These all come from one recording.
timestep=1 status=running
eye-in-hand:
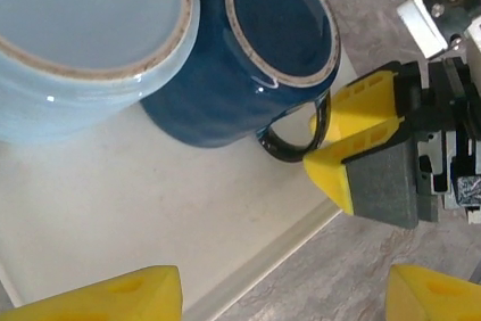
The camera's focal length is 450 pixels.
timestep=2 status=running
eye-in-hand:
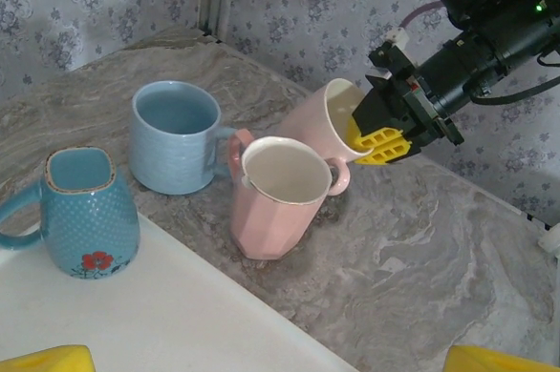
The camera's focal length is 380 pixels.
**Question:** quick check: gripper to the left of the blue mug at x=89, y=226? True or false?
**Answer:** False.

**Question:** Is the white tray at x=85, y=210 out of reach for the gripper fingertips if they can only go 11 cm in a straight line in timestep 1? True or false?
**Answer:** True.

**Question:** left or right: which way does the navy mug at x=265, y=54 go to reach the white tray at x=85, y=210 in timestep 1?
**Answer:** left

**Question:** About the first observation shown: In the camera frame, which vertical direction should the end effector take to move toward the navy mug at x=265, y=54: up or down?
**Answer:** up

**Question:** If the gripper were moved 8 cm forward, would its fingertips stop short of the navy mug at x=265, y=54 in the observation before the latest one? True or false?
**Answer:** True.

